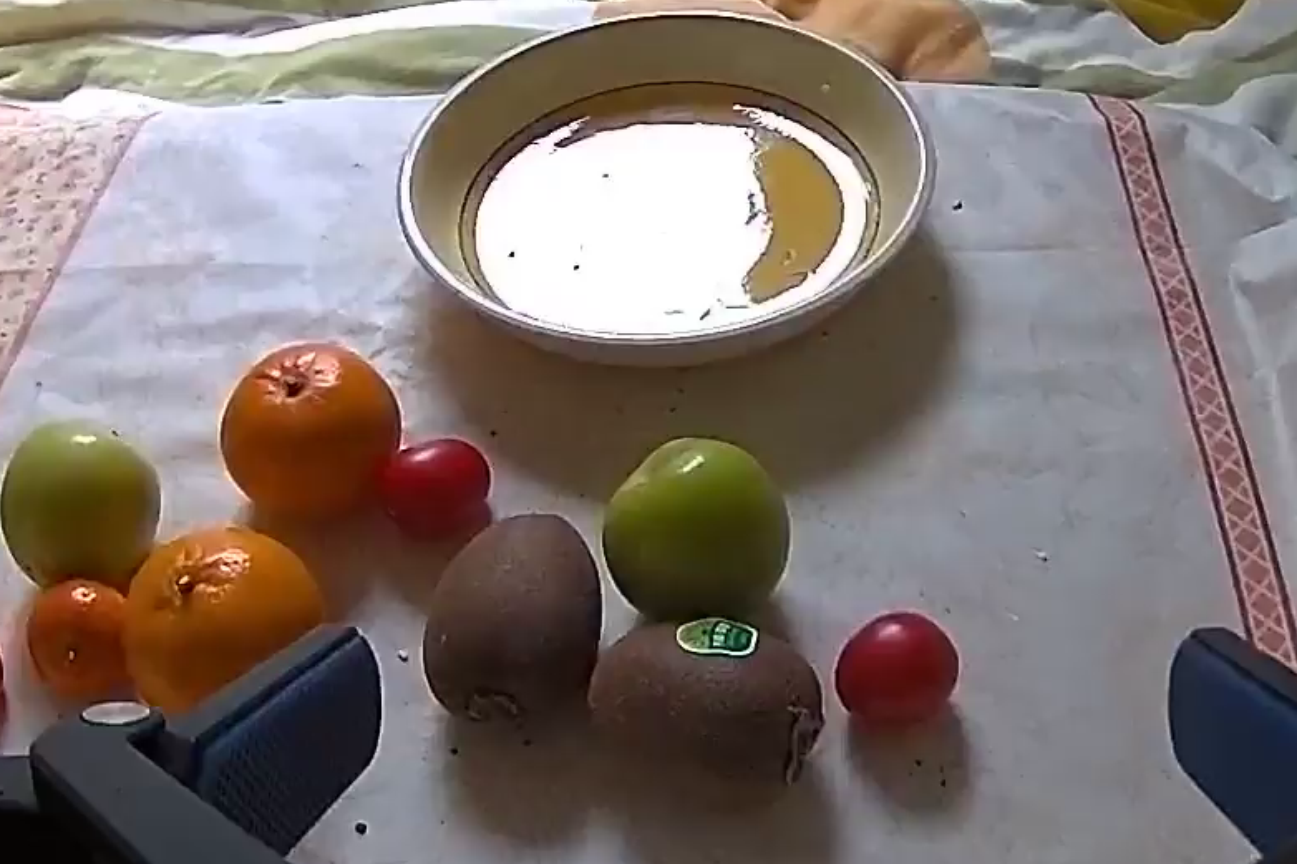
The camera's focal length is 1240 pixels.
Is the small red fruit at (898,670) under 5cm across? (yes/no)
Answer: yes
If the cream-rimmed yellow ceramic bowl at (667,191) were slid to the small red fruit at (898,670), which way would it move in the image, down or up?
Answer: down
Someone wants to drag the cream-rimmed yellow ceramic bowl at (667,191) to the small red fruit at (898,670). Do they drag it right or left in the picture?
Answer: right
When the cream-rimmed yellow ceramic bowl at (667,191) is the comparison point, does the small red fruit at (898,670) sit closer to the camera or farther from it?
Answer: closer
